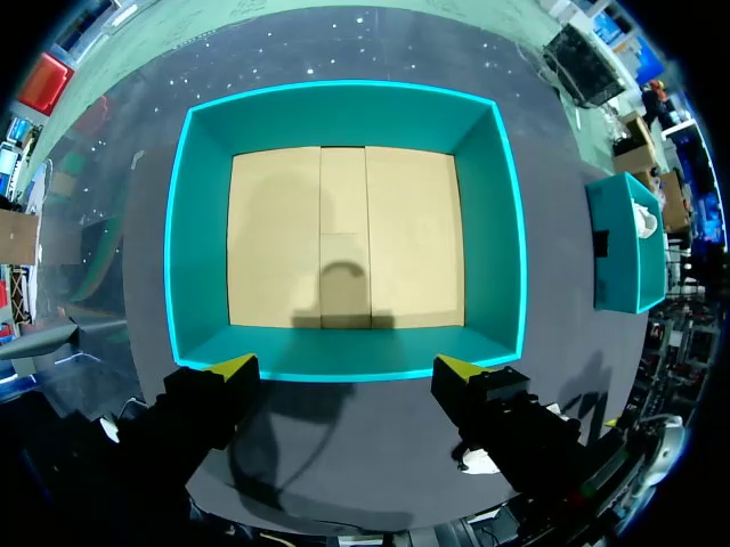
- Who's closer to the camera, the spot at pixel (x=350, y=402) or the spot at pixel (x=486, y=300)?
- the spot at pixel (x=486, y=300)
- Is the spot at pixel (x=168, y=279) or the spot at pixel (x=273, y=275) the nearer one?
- the spot at pixel (x=168, y=279)
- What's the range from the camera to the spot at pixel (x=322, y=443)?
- roughly 13.4 inches
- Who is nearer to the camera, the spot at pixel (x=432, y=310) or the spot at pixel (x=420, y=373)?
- the spot at pixel (x=420, y=373)
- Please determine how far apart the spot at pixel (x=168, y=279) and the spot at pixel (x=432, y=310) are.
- roughly 13.4 inches
